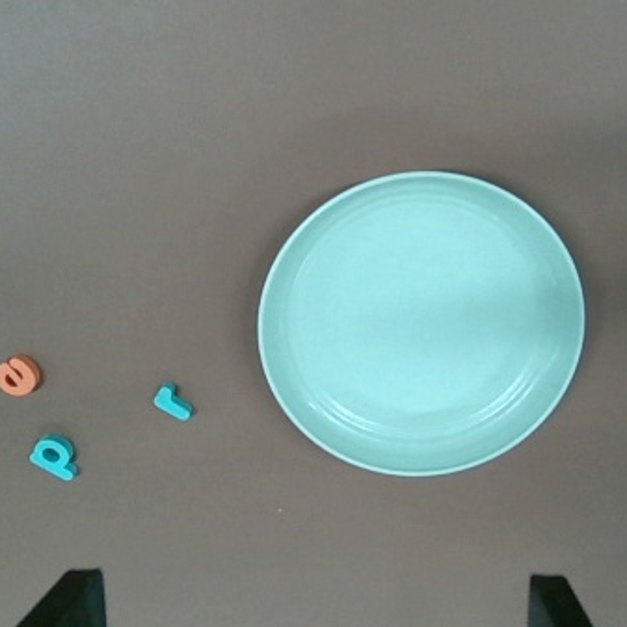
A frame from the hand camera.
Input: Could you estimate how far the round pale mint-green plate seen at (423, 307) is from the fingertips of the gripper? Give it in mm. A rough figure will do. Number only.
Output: 304
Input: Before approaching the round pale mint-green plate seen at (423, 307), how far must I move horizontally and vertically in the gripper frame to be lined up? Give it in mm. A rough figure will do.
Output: 46 right; 39 up
